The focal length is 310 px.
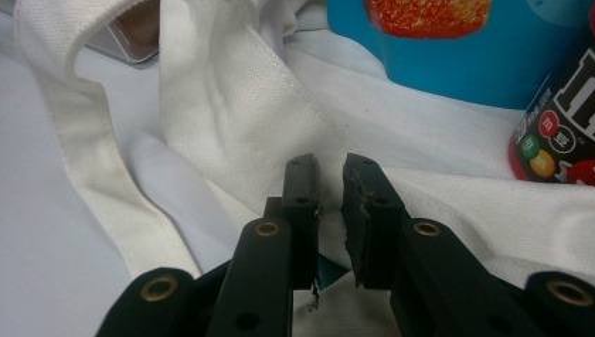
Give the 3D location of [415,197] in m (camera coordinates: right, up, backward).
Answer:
(0.038, -0.009, -0.100)

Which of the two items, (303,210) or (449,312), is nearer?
(449,312)

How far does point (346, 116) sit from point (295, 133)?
7.1cm

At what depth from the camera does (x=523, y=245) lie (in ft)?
0.29

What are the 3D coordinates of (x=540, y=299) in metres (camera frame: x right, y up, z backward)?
(0.041, -0.022, -0.052)

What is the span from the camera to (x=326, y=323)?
0.08 metres

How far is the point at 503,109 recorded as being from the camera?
0.15 m

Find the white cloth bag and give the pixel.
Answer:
(233,126)

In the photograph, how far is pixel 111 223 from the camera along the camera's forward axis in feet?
0.43

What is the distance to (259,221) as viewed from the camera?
7.3cm

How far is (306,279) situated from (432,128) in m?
0.11

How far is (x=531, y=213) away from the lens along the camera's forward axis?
0.292ft

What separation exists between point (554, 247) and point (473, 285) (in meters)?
0.06

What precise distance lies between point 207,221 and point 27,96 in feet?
0.60

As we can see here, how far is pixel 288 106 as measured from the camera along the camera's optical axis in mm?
97

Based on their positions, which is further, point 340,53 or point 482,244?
point 340,53

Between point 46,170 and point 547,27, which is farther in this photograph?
point 46,170

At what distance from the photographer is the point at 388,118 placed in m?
0.16
